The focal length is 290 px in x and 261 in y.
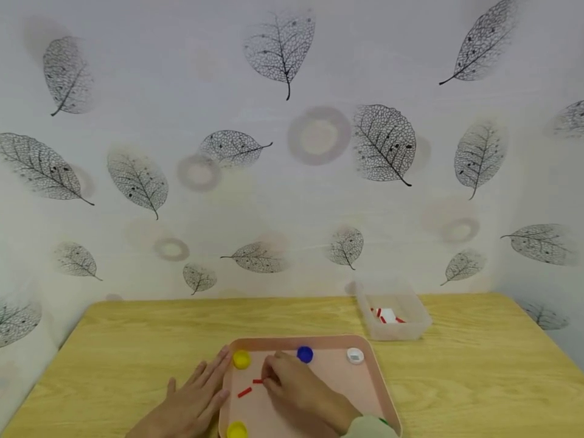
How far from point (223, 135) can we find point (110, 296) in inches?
20.45

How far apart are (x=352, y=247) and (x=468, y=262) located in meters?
0.26

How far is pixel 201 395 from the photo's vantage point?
0.43m

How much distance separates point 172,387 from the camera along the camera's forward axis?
1.615ft

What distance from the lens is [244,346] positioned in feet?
1.81

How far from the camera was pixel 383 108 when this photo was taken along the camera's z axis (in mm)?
455

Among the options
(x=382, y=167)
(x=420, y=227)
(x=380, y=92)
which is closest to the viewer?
(x=380, y=92)

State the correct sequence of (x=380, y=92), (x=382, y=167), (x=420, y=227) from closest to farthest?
(x=380, y=92) < (x=382, y=167) < (x=420, y=227)

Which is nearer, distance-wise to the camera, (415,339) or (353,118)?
(353,118)

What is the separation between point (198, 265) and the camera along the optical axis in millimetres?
612

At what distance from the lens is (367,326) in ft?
2.07

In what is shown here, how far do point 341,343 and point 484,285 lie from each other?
369 millimetres

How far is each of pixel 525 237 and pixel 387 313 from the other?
332 millimetres

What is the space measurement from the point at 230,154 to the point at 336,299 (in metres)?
0.45

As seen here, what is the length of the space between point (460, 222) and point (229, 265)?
0.47 meters

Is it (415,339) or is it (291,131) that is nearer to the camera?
(291,131)

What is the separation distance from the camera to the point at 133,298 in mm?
658

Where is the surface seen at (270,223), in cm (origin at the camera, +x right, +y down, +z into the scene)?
(-4.4, 1.0, 55.9)

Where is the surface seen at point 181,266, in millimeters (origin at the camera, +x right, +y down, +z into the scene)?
(-244, 117, 612)

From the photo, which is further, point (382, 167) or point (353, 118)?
point (382, 167)

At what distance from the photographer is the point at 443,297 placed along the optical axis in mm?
705

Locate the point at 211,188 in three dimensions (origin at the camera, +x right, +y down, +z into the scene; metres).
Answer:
(-0.142, -0.060, 0.491)

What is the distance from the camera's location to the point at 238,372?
1.744 feet
